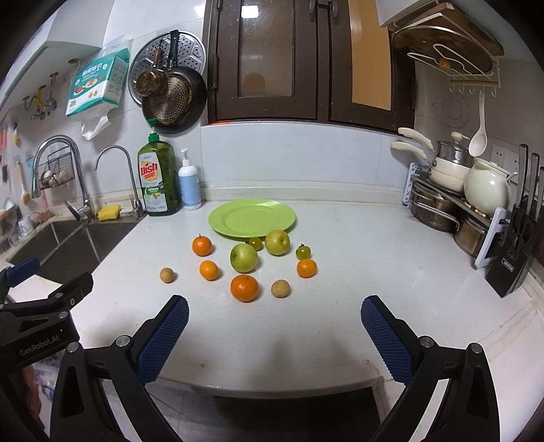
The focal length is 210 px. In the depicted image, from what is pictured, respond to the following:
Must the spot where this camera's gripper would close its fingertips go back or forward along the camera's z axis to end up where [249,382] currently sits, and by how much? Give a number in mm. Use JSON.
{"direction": "forward", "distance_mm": 67}

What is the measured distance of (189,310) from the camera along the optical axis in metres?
0.287

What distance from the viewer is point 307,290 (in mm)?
332

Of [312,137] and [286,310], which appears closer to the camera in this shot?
[286,310]

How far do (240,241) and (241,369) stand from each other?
0.945ft

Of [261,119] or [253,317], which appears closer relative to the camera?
[253,317]

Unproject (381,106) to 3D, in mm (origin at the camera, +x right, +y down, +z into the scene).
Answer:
(392, -467, 594)

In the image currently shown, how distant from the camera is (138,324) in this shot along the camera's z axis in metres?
0.249

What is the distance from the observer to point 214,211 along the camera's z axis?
0.554 m

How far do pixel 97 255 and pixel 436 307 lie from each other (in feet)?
3.586

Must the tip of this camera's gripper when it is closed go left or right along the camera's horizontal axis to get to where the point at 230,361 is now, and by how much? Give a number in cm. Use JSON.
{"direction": "left", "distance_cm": 5.5}

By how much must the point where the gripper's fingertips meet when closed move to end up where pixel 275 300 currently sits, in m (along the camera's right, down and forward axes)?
(0.001, 0.066, 0.185)

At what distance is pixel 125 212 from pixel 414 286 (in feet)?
2.924

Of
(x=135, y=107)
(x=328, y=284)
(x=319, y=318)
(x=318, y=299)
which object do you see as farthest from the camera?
(x=135, y=107)

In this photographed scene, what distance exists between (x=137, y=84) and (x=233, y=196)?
488 millimetres

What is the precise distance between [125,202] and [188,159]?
1.166 ft

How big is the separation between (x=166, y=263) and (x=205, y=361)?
9.29 inches

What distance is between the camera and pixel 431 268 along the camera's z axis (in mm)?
369

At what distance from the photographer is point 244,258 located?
348 mm

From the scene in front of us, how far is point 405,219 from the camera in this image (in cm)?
58.2

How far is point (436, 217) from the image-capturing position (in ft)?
1.664

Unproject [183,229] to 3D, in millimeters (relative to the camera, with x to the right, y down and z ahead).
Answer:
(-236, -12, 506)

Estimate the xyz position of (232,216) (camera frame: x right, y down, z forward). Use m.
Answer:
(-0.115, -0.048, 0.559)

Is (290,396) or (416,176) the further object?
(416,176)

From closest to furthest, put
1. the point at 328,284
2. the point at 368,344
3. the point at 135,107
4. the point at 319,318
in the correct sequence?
1. the point at 368,344
2. the point at 319,318
3. the point at 328,284
4. the point at 135,107

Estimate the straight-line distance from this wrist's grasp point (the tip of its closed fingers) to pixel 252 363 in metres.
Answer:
0.152

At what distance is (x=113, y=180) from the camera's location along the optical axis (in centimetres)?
62.9
